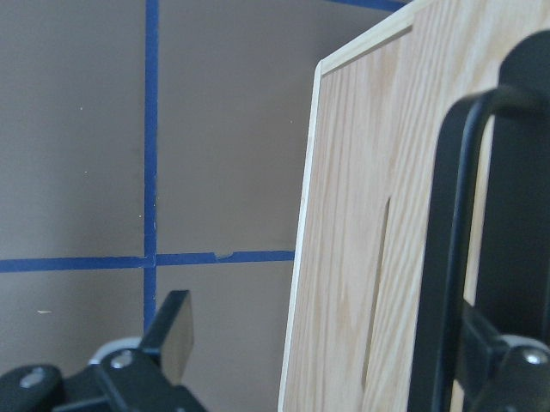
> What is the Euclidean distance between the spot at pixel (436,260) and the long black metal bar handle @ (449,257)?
0.005 metres
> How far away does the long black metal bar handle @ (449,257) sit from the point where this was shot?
0.122 metres
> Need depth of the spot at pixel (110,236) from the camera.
0.325 metres
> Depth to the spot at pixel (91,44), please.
0.307 metres
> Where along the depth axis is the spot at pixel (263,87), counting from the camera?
0.349 metres
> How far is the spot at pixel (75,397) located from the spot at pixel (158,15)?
0.301 metres
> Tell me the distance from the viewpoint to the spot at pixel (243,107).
0.345 metres
